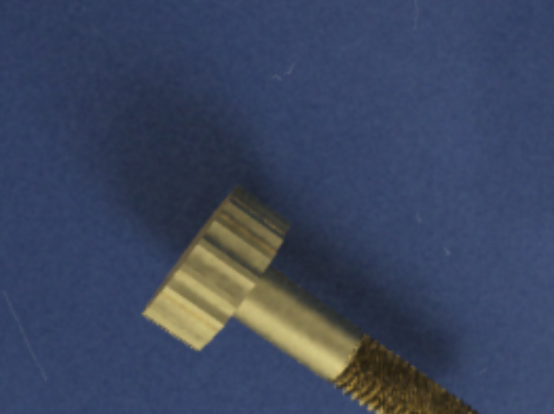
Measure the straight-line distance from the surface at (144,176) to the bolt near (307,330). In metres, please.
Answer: 0.059 m.
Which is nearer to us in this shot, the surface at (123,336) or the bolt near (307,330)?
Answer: The bolt near (307,330).
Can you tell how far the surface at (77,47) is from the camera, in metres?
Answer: 0.217 m.
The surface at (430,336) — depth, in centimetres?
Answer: 22.9 cm.
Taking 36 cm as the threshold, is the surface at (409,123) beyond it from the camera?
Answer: No.
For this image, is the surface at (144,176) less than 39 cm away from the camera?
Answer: Yes.
